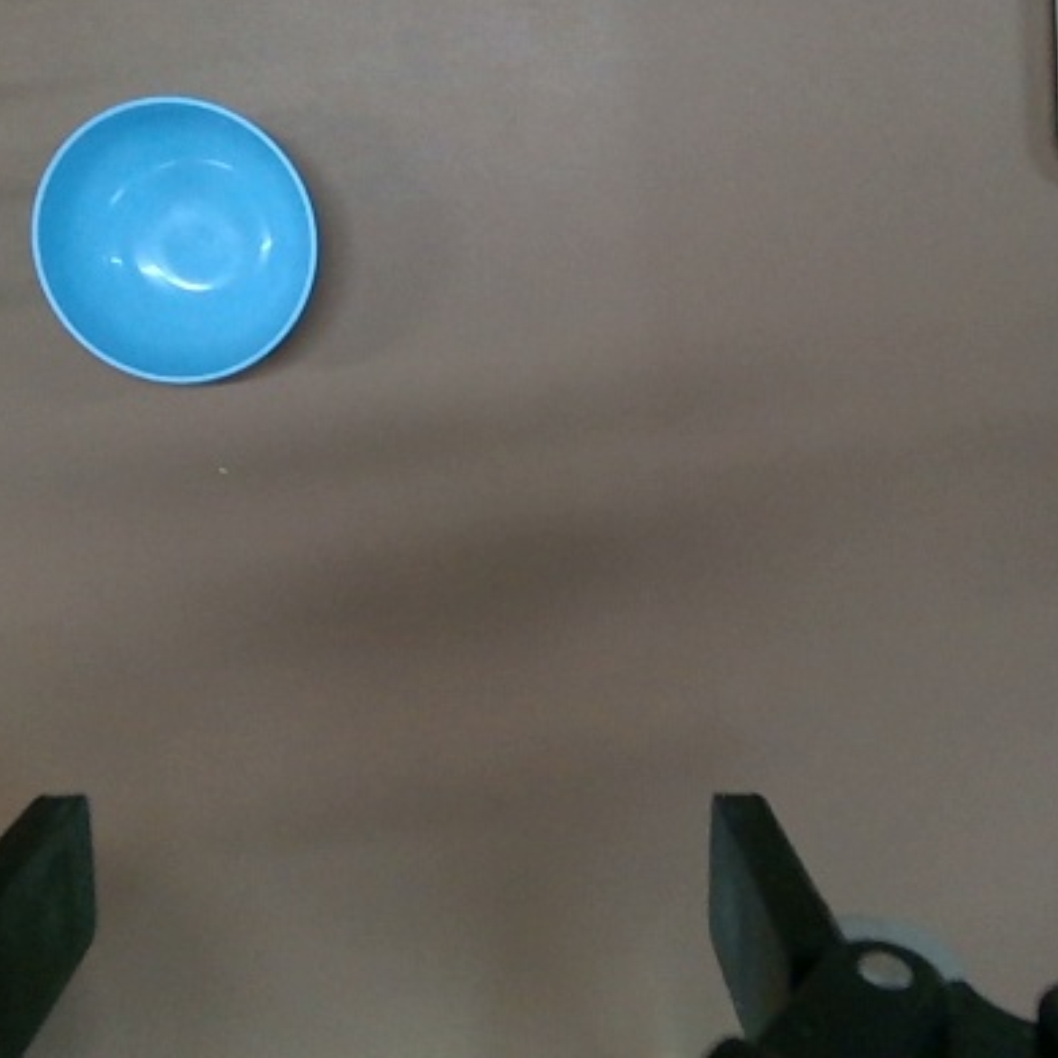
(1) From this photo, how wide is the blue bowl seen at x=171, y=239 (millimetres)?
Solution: 137 millimetres
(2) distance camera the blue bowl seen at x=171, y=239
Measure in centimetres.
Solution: 54 centimetres
